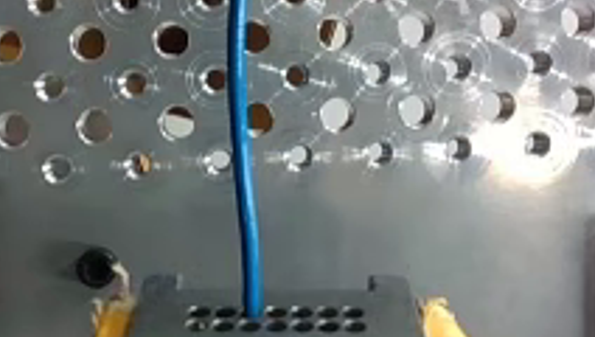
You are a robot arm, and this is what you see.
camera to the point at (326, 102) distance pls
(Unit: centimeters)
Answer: 21.1 cm from the camera.
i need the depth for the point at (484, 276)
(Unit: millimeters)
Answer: I'd say 219 mm.
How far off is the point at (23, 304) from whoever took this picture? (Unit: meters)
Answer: 0.208 m from the camera.
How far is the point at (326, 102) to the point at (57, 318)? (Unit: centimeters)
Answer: I get 8.7 cm.
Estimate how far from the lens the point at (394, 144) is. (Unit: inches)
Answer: Estimated at 8.4 in.
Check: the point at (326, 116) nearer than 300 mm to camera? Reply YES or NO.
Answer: YES
